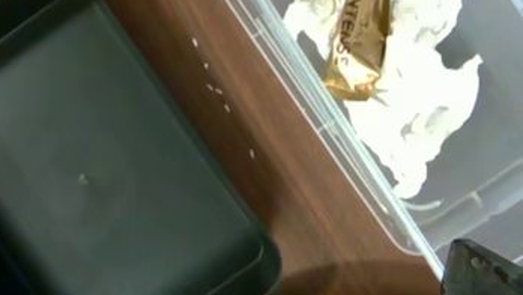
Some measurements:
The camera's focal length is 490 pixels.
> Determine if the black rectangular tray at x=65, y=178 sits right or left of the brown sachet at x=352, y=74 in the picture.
left
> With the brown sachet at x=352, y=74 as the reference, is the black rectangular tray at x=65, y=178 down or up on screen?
down
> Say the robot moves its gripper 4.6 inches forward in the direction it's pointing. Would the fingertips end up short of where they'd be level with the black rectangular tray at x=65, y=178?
yes
